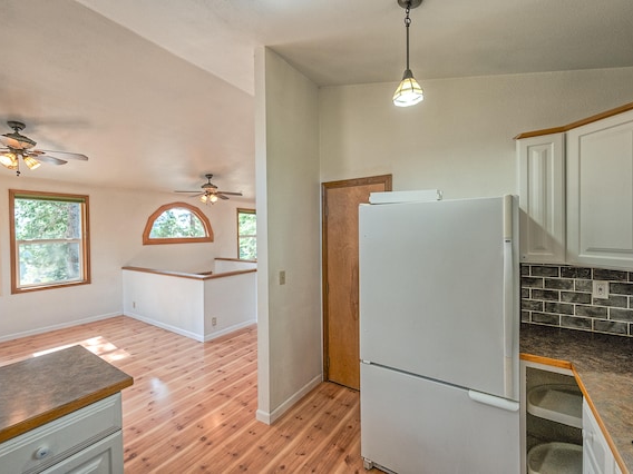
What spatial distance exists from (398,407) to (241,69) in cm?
264

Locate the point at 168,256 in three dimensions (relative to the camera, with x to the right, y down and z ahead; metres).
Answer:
(-3.00, 0.39, 6.09)

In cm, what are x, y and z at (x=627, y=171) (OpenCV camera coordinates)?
(144, -30, 143)

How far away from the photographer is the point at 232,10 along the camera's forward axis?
1675mm

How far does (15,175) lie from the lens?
412 cm

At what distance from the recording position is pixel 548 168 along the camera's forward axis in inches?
68.2

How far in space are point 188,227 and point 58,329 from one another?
2867mm

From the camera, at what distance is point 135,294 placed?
5.09 metres

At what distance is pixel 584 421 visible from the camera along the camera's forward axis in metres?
1.27

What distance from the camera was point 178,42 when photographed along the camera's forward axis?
2.01 meters

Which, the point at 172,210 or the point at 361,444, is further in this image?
the point at 172,210

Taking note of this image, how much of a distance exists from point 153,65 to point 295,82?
1103 millimetres

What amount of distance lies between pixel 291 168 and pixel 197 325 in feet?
9.05

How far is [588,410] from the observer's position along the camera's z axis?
1210 millimetres

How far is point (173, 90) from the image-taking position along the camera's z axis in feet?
8.85

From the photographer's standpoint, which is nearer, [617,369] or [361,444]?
[617,369]

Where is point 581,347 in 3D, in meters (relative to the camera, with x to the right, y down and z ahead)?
(1.39, 0.58, 1.63)

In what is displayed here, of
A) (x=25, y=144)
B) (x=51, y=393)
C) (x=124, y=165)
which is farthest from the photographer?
(x=124, y=165)

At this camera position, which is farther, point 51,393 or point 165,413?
point 165,413

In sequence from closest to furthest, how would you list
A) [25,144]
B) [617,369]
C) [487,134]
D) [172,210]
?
1. [617,369]
2. [487,134]
3. [25,144]
4. [172,210]

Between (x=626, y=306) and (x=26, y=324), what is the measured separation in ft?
21.2

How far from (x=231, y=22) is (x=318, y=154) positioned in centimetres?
127

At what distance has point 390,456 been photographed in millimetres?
1776
